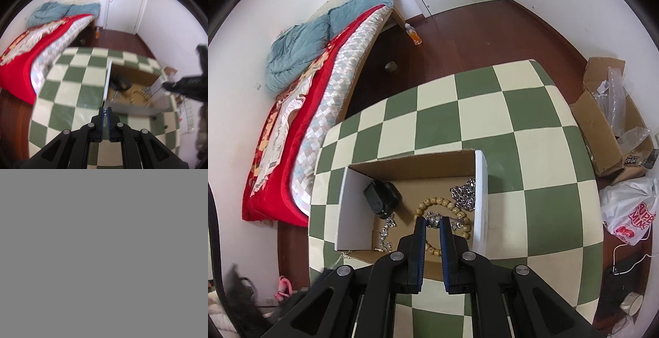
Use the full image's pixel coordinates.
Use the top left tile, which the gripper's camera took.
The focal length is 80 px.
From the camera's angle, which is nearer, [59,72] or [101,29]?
[59,72]

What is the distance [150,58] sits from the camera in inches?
49.16

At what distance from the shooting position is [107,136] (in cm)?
18.1

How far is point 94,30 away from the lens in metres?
1.655

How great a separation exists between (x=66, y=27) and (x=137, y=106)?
781 mm

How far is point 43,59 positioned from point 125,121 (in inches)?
17.37

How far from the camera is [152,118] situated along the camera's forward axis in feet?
0.711

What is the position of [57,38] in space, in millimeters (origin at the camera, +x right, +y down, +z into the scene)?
(-322, -347, 402)

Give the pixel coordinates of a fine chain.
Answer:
[105,115]

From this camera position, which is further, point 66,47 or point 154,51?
point 154,51

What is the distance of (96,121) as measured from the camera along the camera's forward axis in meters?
0.080

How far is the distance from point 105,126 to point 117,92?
113mm

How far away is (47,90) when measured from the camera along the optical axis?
22.7 cm

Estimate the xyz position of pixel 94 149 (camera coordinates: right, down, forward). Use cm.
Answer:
(-2.5, 15.6, 16.0)

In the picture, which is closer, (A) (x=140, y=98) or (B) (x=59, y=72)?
(A) (x=140, y=98)

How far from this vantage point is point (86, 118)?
0.202 meters

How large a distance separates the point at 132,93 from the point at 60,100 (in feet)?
0.756

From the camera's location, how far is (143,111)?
0.189 metres
